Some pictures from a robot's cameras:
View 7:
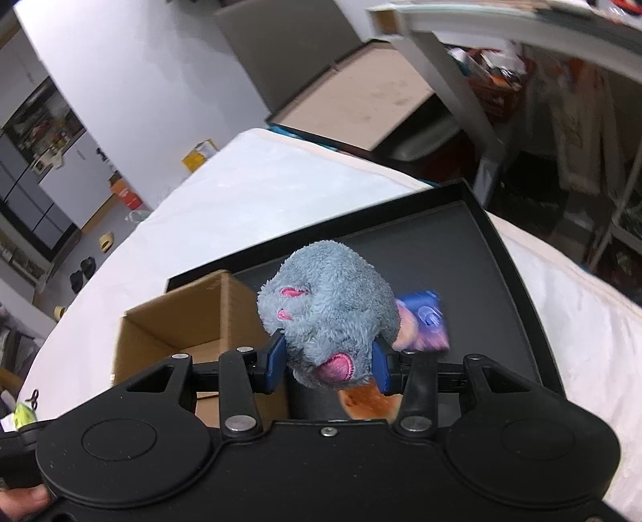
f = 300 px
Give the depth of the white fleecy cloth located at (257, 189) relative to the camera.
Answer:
19.4 inches
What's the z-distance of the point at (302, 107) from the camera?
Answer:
25.0 inches
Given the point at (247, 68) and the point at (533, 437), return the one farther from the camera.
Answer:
the point at (247, 68)
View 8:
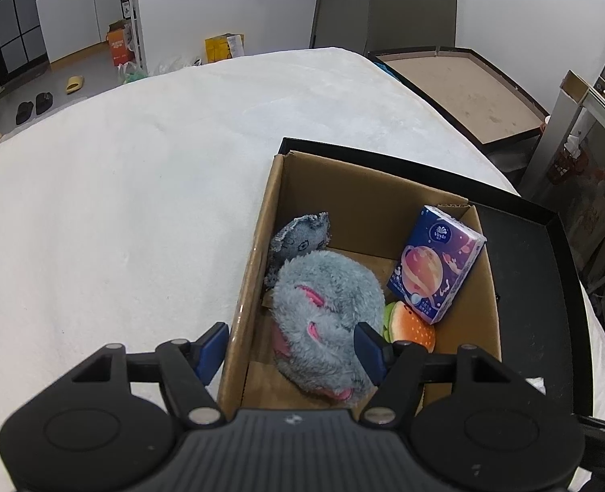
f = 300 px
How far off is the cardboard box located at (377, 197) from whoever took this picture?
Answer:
8.4 inches
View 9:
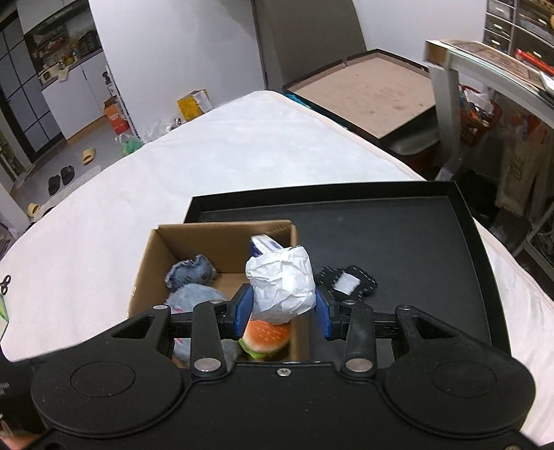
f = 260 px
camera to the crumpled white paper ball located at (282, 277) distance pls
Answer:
5.1 inches
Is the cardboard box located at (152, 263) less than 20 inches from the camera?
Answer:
yes
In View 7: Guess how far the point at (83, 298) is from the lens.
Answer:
21.7 inches
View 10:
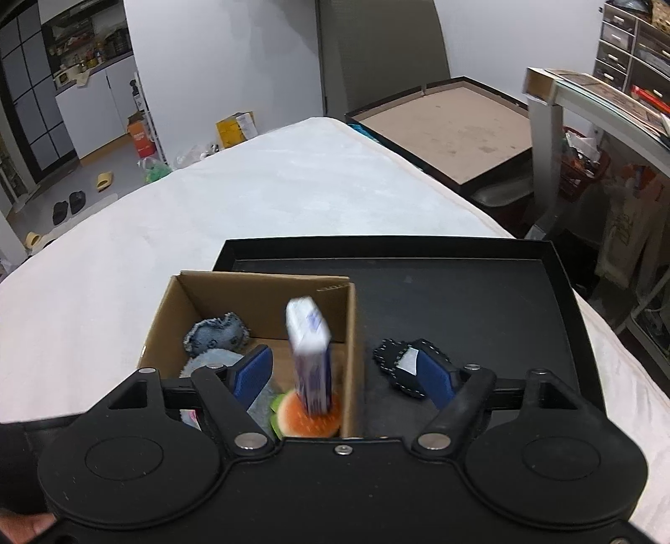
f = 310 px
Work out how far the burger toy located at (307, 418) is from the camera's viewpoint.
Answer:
8.3 inches
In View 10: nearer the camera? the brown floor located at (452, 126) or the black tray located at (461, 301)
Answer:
the black tray
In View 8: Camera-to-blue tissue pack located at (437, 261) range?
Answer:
7.5 inches
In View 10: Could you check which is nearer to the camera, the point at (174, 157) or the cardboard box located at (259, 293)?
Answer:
the cardboard box located at (259, 293)
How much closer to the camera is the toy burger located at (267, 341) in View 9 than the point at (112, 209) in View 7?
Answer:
72.1 inches
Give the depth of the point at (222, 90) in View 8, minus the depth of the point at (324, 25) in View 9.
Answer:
-8.5 inches
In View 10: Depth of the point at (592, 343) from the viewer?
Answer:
10.6 inches
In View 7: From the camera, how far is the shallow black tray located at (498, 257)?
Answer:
10.3 inches
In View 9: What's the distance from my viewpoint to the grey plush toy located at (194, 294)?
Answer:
9.3 inches
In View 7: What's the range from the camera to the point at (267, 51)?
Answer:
24.7 inches
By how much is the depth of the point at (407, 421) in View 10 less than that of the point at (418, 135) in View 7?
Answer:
8.6 inches
